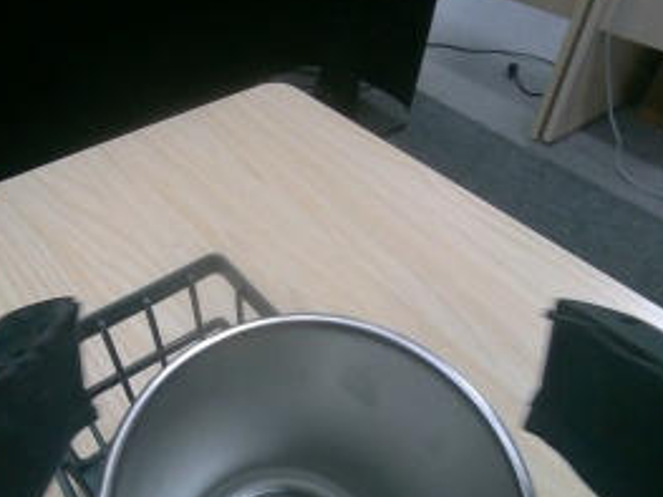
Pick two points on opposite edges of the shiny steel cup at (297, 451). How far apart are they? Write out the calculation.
Physical span ~ 8.4 cm
Edges: (112, 451), (518, 451)
Span in the image = 518 - 112 = 406 px
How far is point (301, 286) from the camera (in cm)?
35.3
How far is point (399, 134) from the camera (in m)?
1.627
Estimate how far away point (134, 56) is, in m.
0.849
